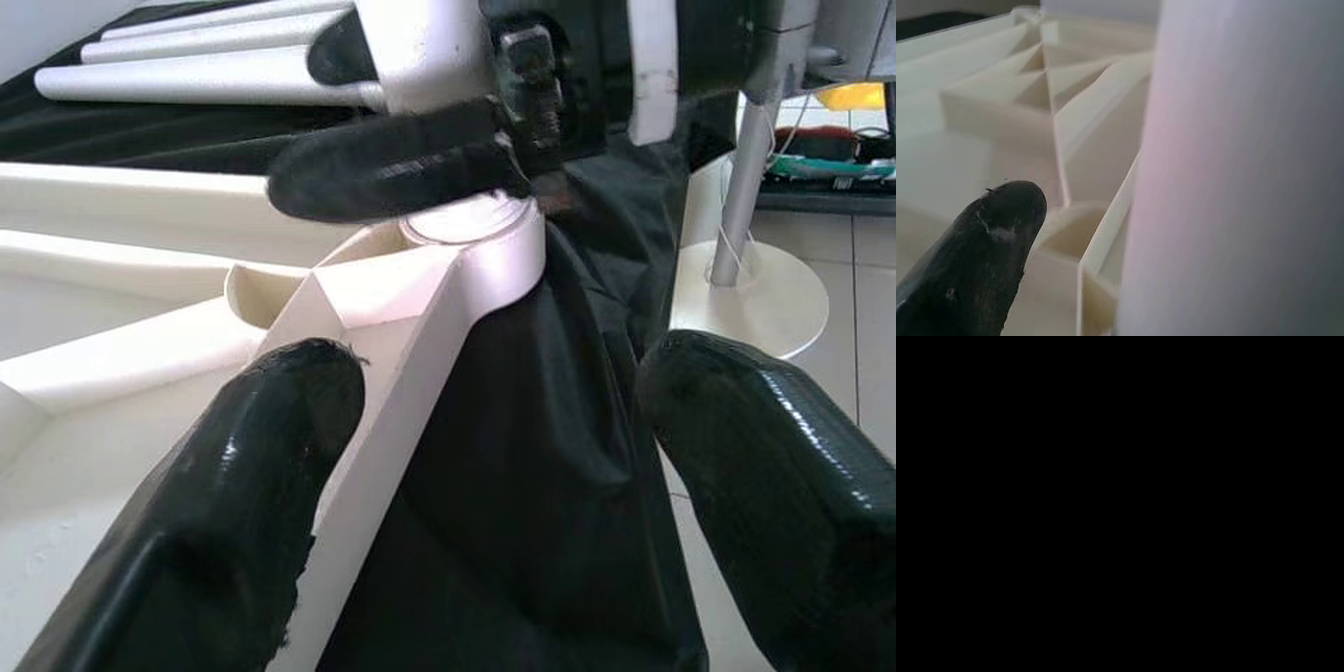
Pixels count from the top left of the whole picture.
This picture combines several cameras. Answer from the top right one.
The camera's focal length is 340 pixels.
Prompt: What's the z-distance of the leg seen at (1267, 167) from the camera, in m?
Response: 0.052

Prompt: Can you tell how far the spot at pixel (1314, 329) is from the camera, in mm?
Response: 57

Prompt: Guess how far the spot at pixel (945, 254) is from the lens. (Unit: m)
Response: 0.062

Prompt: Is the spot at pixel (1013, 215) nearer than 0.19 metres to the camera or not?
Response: yes

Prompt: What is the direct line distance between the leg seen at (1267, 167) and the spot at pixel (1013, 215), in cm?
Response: 5.5

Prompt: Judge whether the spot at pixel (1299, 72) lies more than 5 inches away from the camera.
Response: no

